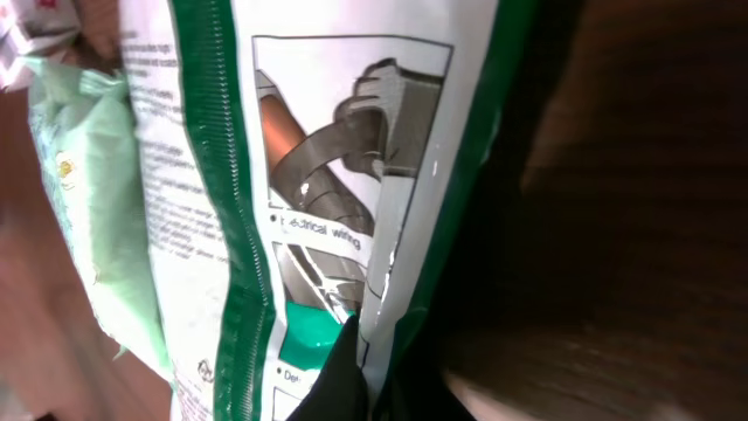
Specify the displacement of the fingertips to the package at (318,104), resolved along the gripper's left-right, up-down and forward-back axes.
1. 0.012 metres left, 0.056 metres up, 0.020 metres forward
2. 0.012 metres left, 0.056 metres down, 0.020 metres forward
1.

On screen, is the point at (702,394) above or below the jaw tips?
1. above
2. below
2.

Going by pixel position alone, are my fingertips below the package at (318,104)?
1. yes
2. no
1.

